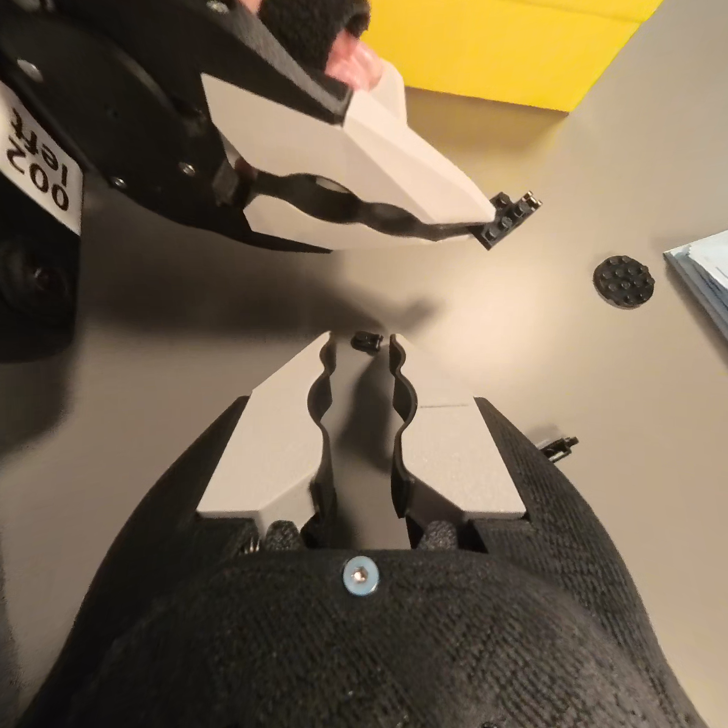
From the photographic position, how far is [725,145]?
0.705 ft

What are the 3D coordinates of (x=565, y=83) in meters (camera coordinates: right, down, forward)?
(0.129, -0.180, 0.196)

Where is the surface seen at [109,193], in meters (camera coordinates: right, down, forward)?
(-0.145, -0.097, 0.174)

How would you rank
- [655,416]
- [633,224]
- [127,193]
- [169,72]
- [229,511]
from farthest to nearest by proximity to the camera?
[633,224], [655,416], [127,193], [169,72], [229,511]

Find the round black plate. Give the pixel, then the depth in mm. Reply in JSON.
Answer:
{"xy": [623, 281], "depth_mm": 173}

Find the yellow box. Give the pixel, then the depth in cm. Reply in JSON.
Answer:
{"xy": [492, 47], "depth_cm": 18.3}

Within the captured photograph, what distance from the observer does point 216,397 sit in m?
0.146

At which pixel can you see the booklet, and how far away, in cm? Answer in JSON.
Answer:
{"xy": [701, 275], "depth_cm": 17.5}

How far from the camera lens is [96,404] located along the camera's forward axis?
141 mm

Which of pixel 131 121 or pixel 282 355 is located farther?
pixel 282 355

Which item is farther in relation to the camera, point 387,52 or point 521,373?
point 387,52

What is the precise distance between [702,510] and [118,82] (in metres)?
0.280

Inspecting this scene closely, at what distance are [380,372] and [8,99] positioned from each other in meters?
0.157

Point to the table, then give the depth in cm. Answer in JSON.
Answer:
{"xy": [138, 315], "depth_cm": 15.4}

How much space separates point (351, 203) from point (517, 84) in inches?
6.89

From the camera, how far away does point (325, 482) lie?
0.075m

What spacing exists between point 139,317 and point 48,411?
5.7cm

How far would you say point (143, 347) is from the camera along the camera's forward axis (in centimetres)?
15.0

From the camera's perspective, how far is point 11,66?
9.0 centimetres

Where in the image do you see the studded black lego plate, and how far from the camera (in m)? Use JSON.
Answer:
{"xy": [508, 220], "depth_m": 0.123}

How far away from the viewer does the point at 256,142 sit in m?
0.099

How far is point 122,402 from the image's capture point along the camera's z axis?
142 mm
